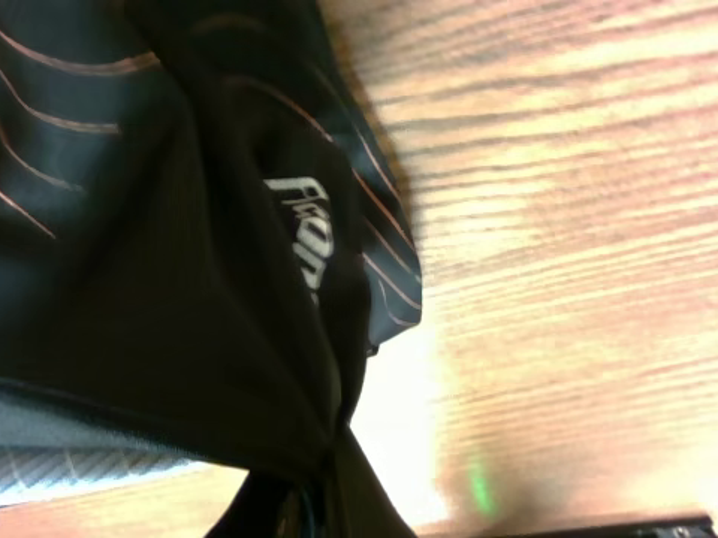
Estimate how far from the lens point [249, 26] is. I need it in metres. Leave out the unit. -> 0.120
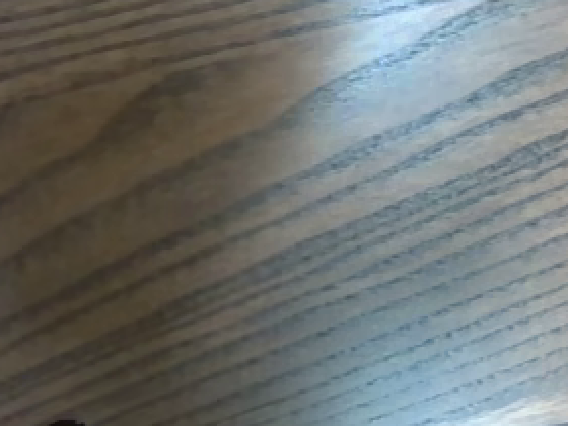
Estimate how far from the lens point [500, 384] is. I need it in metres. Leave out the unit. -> 0.193
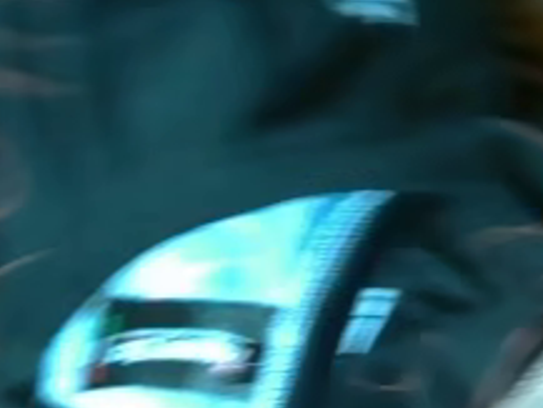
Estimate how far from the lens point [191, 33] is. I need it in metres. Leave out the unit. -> 0.197
